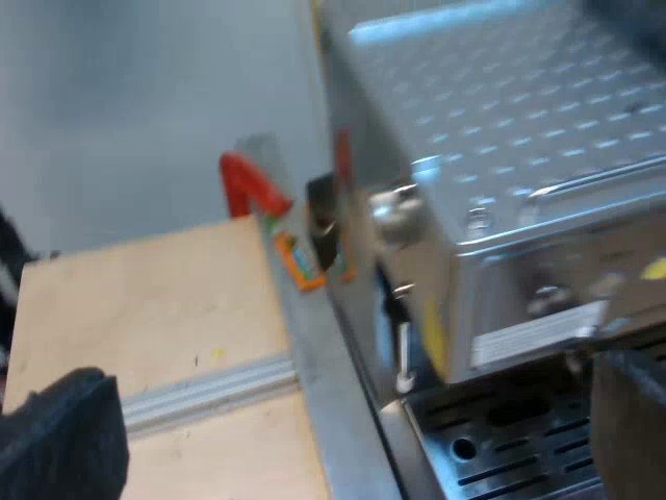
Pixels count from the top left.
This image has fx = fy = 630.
Operator: What's nearer the camera in this picture, the espresso machine at (520, 135) or the slotted drip tray at (500, 448)?
A: the slotted drip tray
B: the espresso machine
Robot: B
Operator: What's nearer the camera in this picture, the point at (283, 132) or the wooden table at (146, 302)?
A: the point at (283, 132)
B: the wooden table at (146, 302)
Robot: B
Operator: What's nearer the camera in this picture, the aluminium rail at (208, 385) or the shiny knob at (394, 203)?
A: the shiny knob
B: the aluminium rail
Robot: A
Operator: What's nearer the camera in this picture, the point at (379, 141) or the point at (90, 40)?
A: the point at (379, 141)
B: the point at (90, 40)
Robot: A
Operator: What's nearer the camera in this picture, the point at (249, 290) or the point at (490, 41)?
A: the point at (249, 290)
B: the point at (490, 41)
Robot: B
